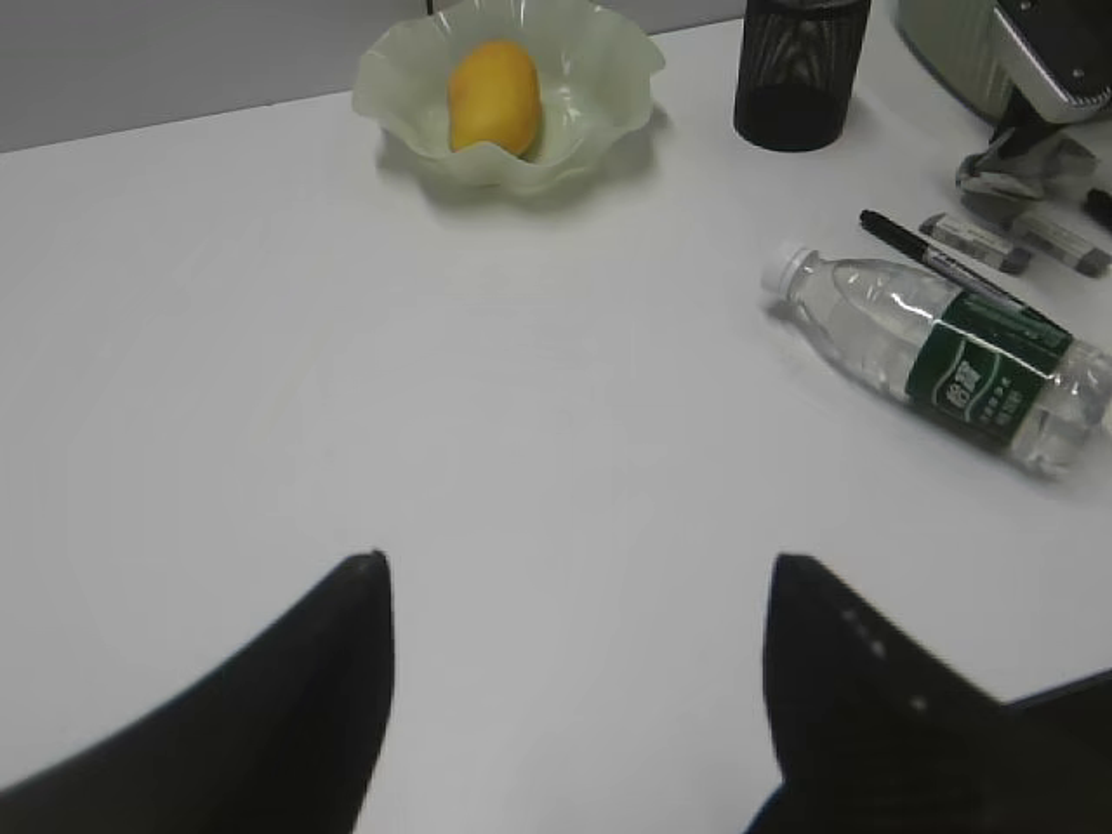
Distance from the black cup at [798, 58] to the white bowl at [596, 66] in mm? ~150 millimetres
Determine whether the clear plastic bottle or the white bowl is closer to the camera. the clear plastic bottle
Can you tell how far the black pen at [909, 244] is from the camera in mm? ~519 millimetres
